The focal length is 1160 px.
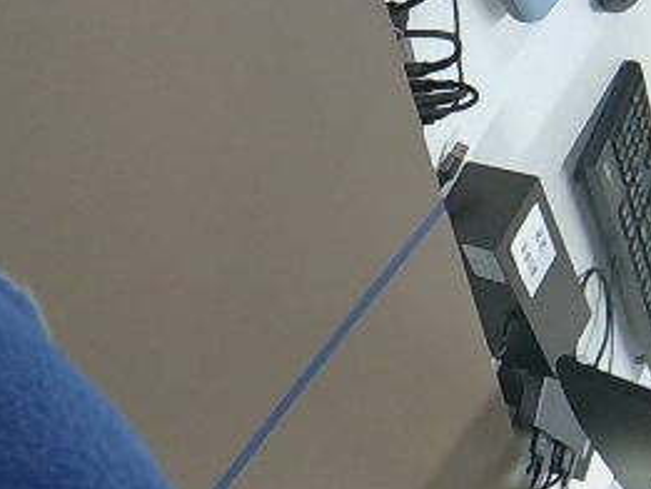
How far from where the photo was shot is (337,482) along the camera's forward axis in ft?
2.63

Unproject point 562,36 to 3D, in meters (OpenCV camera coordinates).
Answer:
(0.217, -0.193, 1.122)

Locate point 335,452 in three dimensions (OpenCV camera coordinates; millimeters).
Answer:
(7, 141, 787)

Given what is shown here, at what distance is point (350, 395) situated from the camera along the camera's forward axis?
784mm

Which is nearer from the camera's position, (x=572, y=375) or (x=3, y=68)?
(x=3, y=68)

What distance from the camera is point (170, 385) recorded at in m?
0.63

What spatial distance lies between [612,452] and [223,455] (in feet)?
1.67

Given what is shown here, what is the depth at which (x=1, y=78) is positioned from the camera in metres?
0.49

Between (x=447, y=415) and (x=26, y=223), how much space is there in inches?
18.46

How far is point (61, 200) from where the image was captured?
53.5 cm

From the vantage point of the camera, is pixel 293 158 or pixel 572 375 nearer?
pixel 293 158

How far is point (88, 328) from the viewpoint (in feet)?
1.87

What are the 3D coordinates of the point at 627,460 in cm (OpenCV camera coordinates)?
(27.0, 19.5, 107.6)

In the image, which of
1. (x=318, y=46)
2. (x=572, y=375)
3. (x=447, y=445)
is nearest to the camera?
(x=318, y=46)

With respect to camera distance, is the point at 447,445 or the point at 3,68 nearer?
the point at 3,68

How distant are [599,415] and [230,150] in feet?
1.73

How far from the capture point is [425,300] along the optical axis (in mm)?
832

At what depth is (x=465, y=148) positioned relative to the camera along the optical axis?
1.02 m

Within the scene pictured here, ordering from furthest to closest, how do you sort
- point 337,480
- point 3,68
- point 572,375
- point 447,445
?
1. point 572,375
2. point 447,445
3. point 337,480
4. point 3,68

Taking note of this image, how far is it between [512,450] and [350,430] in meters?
0.27

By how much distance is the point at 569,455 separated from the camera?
1.24 meters

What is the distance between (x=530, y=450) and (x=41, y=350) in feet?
3.45

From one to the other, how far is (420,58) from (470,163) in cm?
14.1
